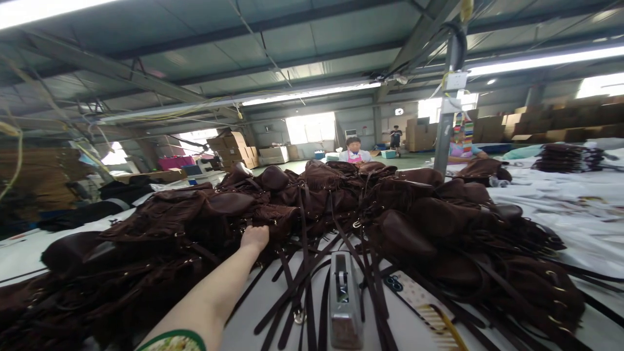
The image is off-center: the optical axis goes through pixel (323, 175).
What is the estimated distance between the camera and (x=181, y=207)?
1.730 ft

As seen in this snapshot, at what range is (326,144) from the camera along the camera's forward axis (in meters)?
6.835

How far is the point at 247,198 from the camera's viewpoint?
0.679 m

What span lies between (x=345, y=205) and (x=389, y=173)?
1.387 feet

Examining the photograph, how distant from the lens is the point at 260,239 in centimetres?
47.7

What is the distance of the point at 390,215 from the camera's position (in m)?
0.533

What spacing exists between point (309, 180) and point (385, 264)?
0.592 metres

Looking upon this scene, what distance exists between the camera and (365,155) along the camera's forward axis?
2.095 metres

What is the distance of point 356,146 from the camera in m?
1.859

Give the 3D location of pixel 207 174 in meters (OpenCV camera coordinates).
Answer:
(-1.904, -0.030, 2.512)

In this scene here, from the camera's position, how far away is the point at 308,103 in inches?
217.45

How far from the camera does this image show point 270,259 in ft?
1.948

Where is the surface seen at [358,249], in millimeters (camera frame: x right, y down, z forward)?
(141, 382, 596)

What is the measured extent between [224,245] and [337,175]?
61.8 cm

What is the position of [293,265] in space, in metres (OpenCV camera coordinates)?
(-0.108, 0.442, 0.567)

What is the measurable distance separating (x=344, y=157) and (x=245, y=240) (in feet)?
5.587
